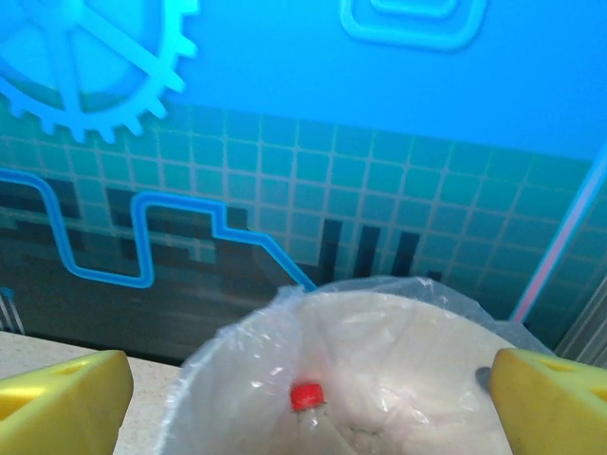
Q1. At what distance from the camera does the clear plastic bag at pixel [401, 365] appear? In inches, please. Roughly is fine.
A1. 13

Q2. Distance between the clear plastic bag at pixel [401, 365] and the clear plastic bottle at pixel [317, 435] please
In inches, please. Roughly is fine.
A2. 4

